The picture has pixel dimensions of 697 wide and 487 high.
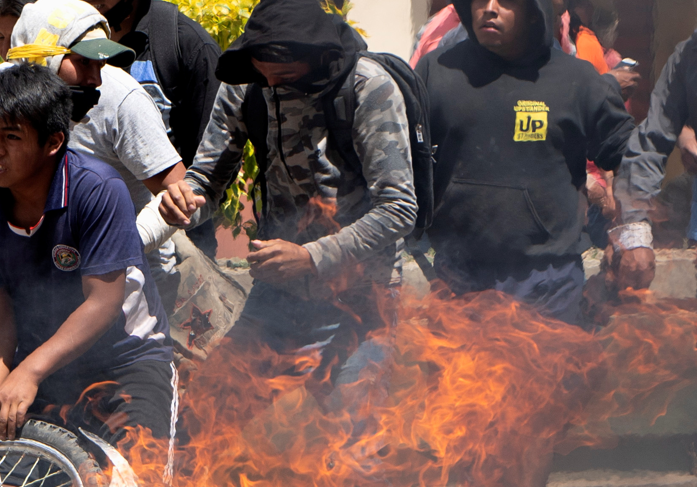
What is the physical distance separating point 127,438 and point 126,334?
33 centimetres

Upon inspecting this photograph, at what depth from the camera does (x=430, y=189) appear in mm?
11727

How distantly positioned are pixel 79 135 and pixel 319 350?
3.95 ft

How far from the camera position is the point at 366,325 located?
1129 centimetres

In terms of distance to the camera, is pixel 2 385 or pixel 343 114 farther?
pixel 343 114

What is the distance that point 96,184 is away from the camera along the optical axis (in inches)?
377

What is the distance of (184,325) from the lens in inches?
521

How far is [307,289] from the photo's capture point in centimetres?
1121

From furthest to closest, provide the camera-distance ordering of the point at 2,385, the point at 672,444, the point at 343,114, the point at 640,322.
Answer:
the point at 672,444, the point at 640,322, the point at 343,114, the point at 2,385

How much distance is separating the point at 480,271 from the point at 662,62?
1.28m

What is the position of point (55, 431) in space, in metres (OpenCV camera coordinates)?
(-0.77, 0.49, 9.45)

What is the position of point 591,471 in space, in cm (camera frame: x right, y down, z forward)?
(109, 102, 1618)

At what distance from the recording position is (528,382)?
35.1ft

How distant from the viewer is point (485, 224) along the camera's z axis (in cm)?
1324

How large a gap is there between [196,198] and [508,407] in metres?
1.10

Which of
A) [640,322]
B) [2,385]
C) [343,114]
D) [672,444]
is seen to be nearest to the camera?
[2,385]

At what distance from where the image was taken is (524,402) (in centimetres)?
1067

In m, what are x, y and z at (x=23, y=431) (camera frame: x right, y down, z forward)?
(-0.85, 0.49, 9.46)

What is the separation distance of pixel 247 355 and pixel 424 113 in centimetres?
105

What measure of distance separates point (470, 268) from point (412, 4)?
790 cm

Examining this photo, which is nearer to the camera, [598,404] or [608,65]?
[598,404]

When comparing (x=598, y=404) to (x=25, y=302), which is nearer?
(x=25, y=302)

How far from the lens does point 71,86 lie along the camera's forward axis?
10206 mm
